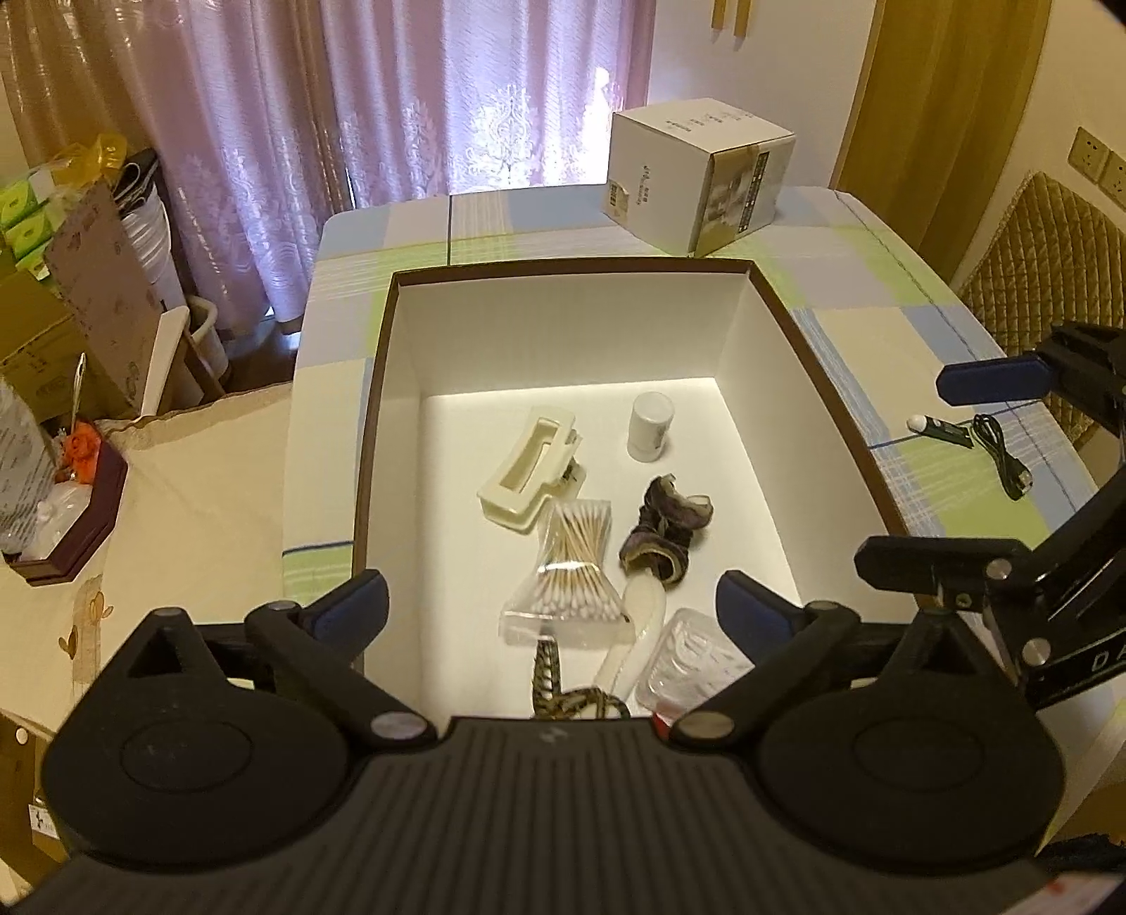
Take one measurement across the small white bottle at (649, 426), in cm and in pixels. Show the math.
Real span ≈ 5.1 cm
Edges: (642, 463), (657, 391)
Span in the image = √((657 - 642)² + (463 - 391)²) = 74 px
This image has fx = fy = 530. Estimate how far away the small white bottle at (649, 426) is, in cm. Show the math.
Depth = focal length × real span / span in the image = 530 × 5.1 / 74 = 36.5 cm
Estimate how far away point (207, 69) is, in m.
0.77
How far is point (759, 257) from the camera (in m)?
0.54
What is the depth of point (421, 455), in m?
0.36
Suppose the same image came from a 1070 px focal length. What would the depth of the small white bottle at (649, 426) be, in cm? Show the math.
Depth = focal length × real span / span in the image = 1070 × 5.1 / 74 = 73.7 cm
